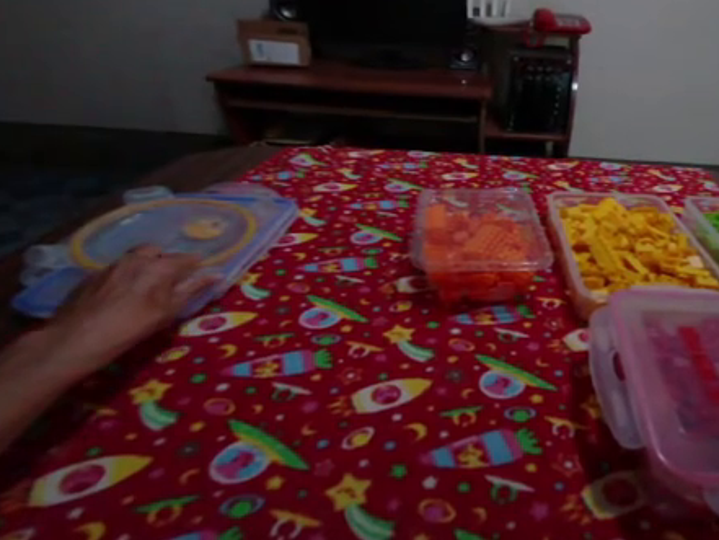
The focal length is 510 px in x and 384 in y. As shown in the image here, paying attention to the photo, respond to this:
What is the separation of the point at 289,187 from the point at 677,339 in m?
0.538

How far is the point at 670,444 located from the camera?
27.0 centimetres

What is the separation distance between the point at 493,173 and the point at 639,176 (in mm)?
231

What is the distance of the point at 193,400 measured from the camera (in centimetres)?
43.5

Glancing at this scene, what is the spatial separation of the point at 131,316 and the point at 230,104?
1.322 metres

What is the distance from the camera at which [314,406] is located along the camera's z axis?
1.350 ft

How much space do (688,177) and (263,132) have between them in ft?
4.611

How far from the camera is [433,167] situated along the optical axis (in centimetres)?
75.6

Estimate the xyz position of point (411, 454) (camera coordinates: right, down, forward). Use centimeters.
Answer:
(3.7, 15.5, 36.7)

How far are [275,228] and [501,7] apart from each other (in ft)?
4.677

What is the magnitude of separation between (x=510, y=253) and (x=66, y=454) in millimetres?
348

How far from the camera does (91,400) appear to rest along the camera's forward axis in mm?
449

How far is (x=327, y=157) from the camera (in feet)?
2.654

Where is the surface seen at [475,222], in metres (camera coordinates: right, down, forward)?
(0.113, -0.062, 0.509)

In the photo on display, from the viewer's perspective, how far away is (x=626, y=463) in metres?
0.330

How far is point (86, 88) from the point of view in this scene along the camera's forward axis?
1.815m

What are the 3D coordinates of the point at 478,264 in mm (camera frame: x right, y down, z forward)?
(104, -6, 458)

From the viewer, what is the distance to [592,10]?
4.503ft
